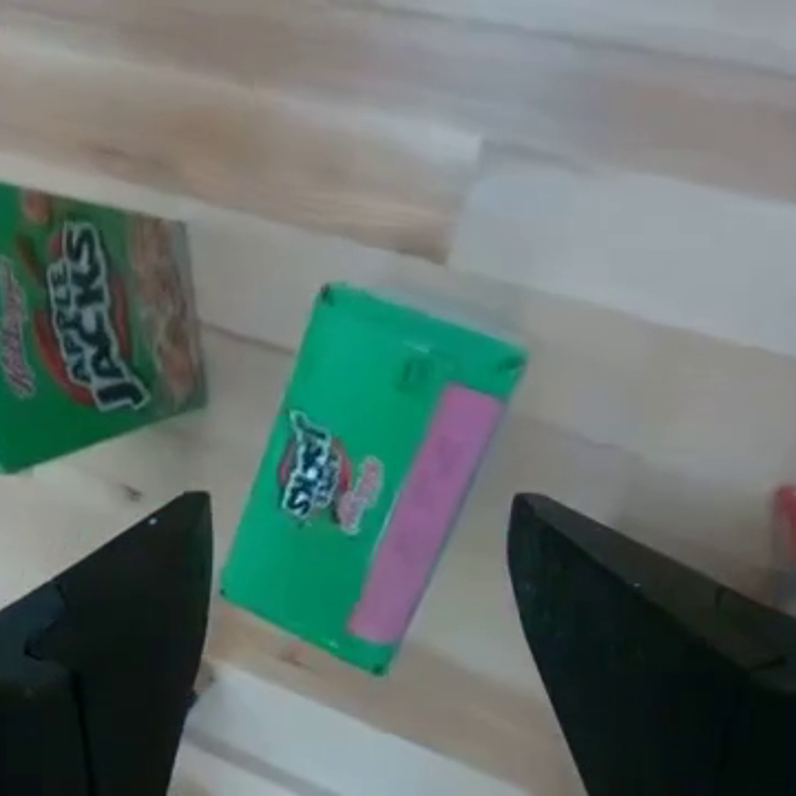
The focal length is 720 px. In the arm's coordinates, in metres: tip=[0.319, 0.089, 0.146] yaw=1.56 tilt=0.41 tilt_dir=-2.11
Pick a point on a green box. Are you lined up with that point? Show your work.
Green box: pixel (405, 379)
Spot straight below the gripper: (408, 478)
Gap right in the image: about -0.002 m
Gap up in the image: about 0.018 m
Image right, in the arm's axes = (cos(yaw), sin(yaw)) = (cos(1.56), sin(1.56)) = (0.011, 1.000)
Image up, in the arm's axes = (-sin(yaw), cos(yaw)) = (-1.000, 0.011)
Move = gap right * image right + gap up * image up = -0.002 * (0.011, 1.000) + 0.018 * (-1.000, 0.011) = (-0.018, -0.002) m
New position = tip + move = (0.319, 0.089) + (-0.018, -0.002) = (0.301, 0.087) m
Distance to move = sqrt((-0.018)^2 + (-0.002)^2) = 0.018 m
Lined up (within 0.02 m)? 0.018 < 0.02, so yes
